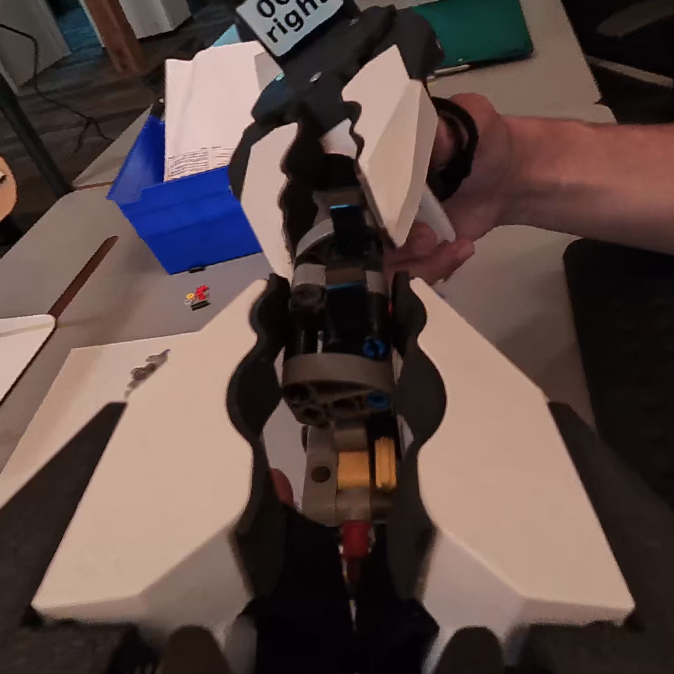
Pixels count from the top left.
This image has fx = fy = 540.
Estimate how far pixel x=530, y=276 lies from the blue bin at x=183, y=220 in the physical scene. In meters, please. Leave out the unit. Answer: 0.326
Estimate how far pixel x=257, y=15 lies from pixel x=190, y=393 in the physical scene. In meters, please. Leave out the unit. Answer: 0.208
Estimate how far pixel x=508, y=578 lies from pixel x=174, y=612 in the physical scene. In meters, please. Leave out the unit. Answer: 0.040
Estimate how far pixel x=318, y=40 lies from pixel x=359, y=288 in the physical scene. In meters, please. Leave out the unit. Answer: 0.180
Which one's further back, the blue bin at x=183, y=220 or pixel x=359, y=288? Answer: blue bin at x=183, y=220
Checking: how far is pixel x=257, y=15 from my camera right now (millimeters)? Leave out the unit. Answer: 241
